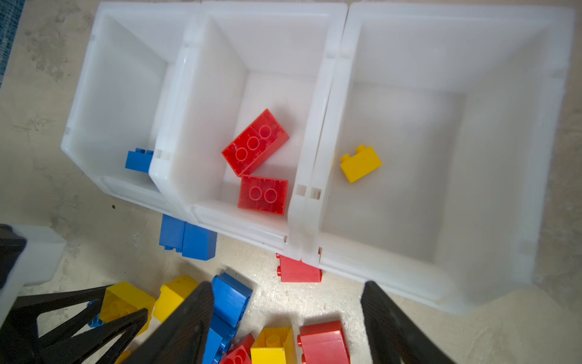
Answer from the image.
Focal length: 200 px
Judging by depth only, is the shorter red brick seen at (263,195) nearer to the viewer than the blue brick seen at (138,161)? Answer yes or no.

yes

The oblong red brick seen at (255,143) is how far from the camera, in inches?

8.2 in

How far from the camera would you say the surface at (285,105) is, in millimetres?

226 mm

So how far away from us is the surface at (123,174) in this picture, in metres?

0.242 m

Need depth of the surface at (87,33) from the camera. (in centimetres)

32.4 cm

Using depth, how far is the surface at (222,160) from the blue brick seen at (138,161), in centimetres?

9.6 cm

